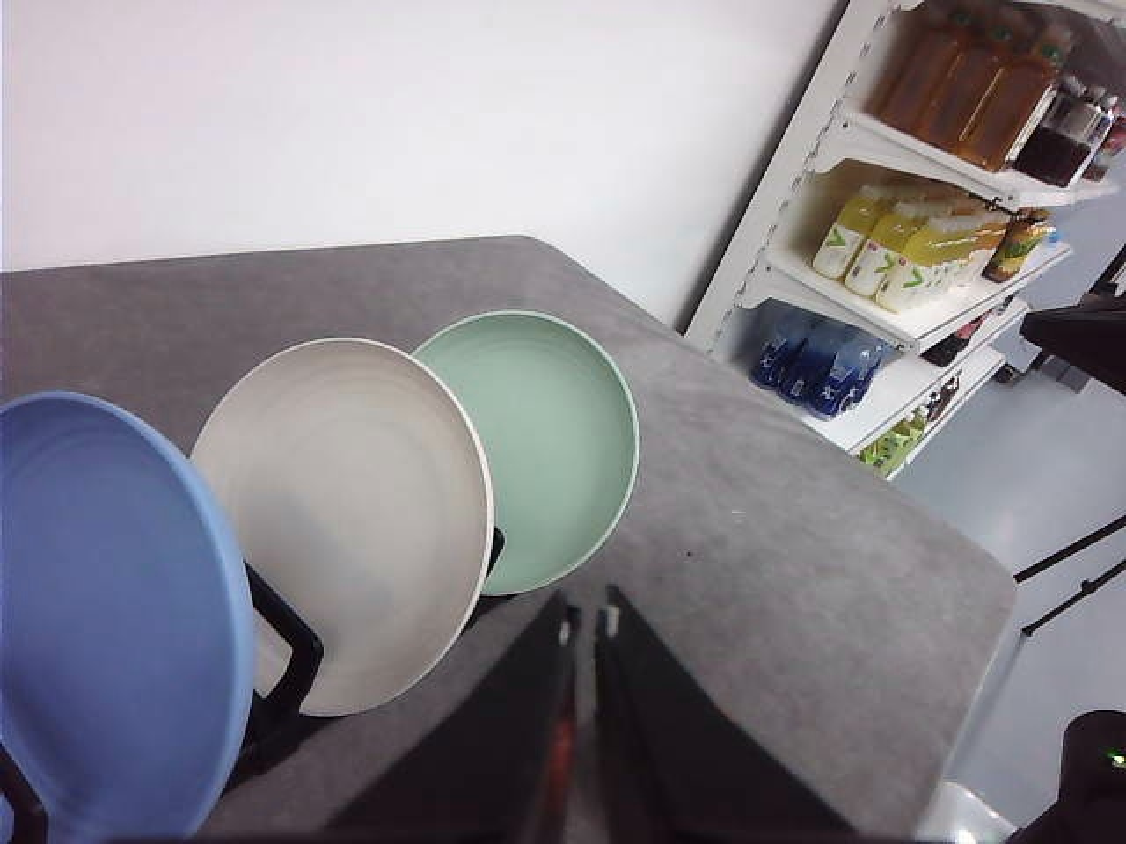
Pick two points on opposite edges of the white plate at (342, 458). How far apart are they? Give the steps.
Real span: about 19.3 cm
Opposite edges: (291, 349), (430, 667)
Span in the image = sqrt((430 - 291)^2 + (667 - 349)^2) = 347 px
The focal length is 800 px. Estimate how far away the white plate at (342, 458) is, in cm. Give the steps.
Distance = focal length * real span / span in the image = 800 * 19.3 / 347 = 44.5 cm
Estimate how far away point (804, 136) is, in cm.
152.6
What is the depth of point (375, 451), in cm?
45.8
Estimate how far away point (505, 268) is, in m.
1.05
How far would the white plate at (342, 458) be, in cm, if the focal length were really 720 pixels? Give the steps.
Distance = focal length * real span / span in the image = 720 * 19.3 / 347 = 40.0 cm
